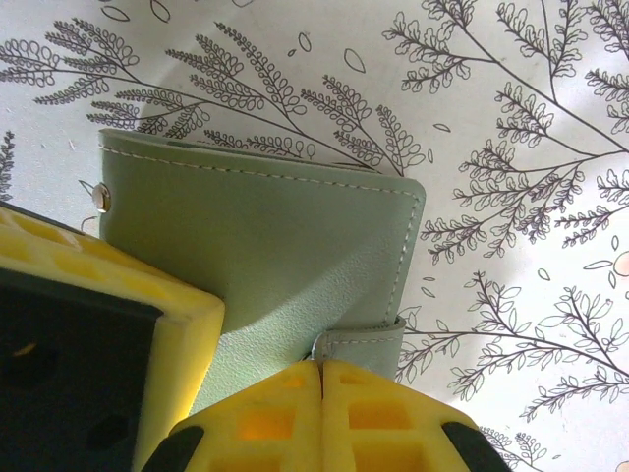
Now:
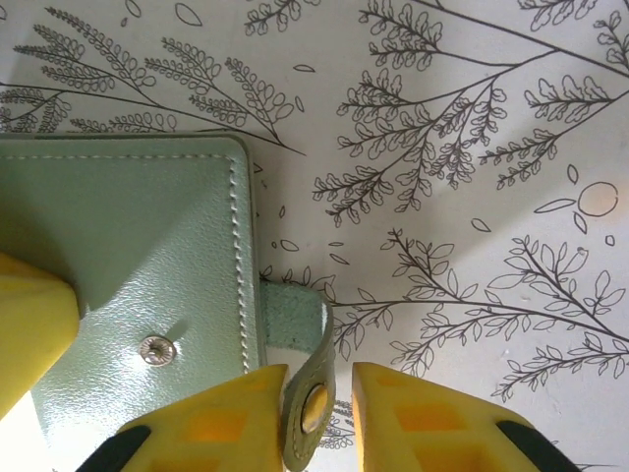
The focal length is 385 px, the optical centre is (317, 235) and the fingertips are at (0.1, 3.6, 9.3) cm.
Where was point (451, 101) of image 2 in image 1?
[546, 175]
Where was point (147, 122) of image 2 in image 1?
[286, 146]
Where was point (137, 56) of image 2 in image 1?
[294, 85]
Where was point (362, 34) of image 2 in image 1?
[494, 110]
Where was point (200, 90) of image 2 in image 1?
[347, 128]
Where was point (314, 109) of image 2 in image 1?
[442, 162]
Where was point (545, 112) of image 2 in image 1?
[607, 194]
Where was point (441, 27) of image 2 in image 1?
[553, 117]
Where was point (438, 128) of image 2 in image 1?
[532, 194]
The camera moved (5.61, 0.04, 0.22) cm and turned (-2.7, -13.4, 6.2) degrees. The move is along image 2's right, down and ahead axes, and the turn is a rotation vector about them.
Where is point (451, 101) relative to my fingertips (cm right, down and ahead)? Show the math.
Same point in image 1: (546, 175)
Lens distortion: small
Without the rotation = (546, 175) rotated by (2.7, 13.4, -6.2) degrees = (683, 107)
Disparity in x = 683 − 451 = 232 px
Pixels from centre = 683 − 317 = 366 px
Depth = (focal length × move right − pixels from centre × move ahead) ÷ disparity = (385 × 5.61 − 366 × 0.22) ÷ 232 = (2159.85 − 80.52) ÷ 232 = 2079.33 ÷ 232 = 9.0 cm
Right of the camera = (x − centre x) × depth ÷ focal length = (451 − 317) × 9.0 ÷ 385 = 3.1 cm
Down from the camera = (y − centre y) × depth ÷ focal length = (101 − 235) × 9.0 ÷ 385 = -3.1 cm
Offset = (right, down, depth) − fingertips = (3.1, -3.1, 9.0) − (0.1, 3.6, 9.3) = (3.0, -6.7, -0.3) cm
Between the fingers? no
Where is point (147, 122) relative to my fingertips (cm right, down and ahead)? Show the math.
Same point in image 1: (286, 146)
Lens distortion: small
Without the rotation = (286, 146) rotated by (2.7, 13.4, -6.2) degrees = (366, 125)
Disparity in x = 366 − 147 = 219 px
Pixels from centre = 366 − 317 = 49 px
Depth = (focal length × move right − pixels from centre × move ahead) ÷ disparity = (385 × 5.61 − 49 × 0.22) ÷ 219 = (2159.85 − 10.78) ÷ 219 = 2149.07 ÷ 219 = 9.8 cm
Right of the camera = (x − centre x) × depth ÷ focal length = (147 − 317) × 9.8 ÷ 385 = -4.3 cm
Down from the camera = (y − centre y) × depth ÷ focal length = (122 − 235) × 9.8 ÷ 385 = -2.9 cm
Offset = (right, down, depth) − fingertips = (-4.3, -2.9, 9.8) − (0.1, 3.6, 9.3) = (-4.4, -6.5, 0.5) cm
Between the fingers? no
